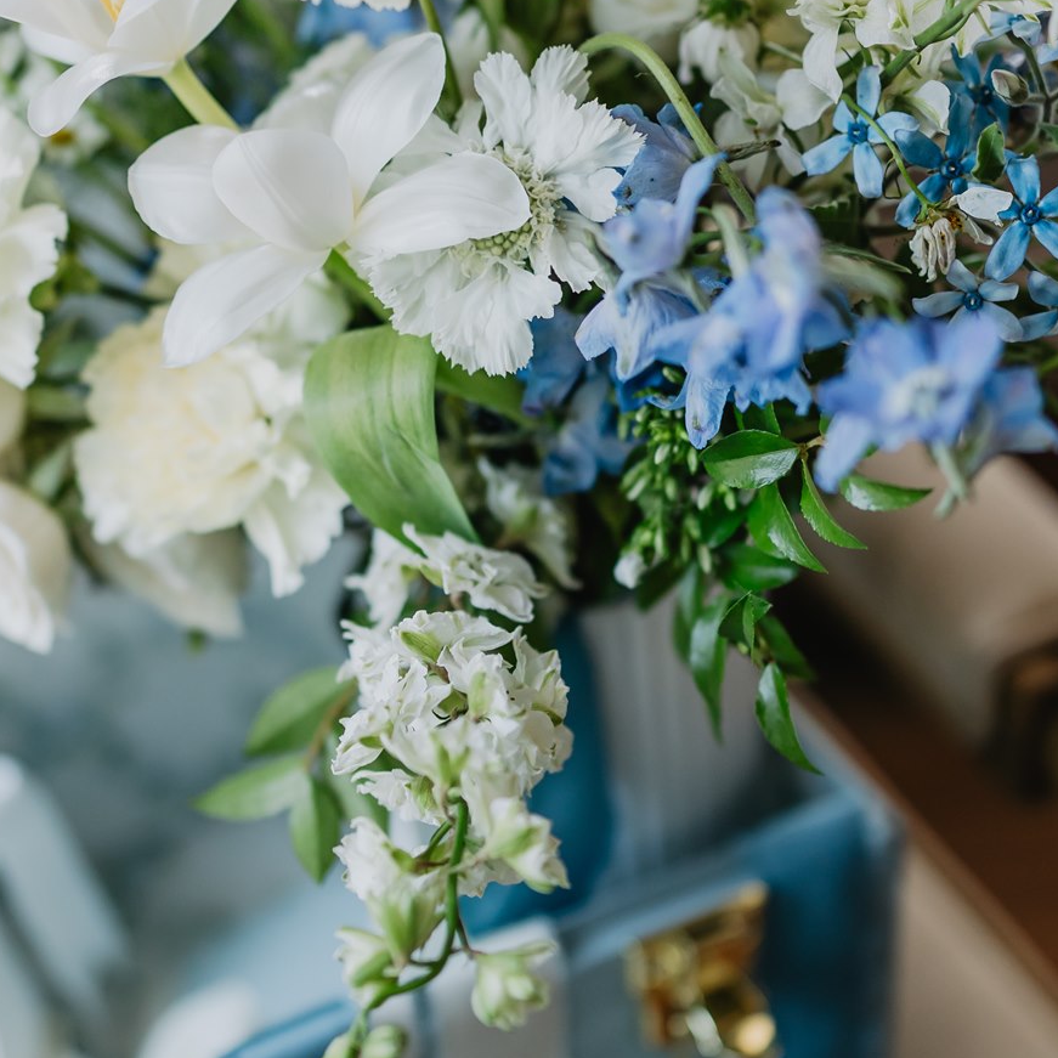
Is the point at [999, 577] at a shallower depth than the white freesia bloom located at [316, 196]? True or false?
false

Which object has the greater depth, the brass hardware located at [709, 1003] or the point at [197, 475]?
the brass hardware located at [709, 1003]

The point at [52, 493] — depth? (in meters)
0.614 meters

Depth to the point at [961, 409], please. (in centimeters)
42.8 centimeters

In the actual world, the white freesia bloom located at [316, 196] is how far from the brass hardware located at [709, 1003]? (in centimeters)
30.7 centimeters

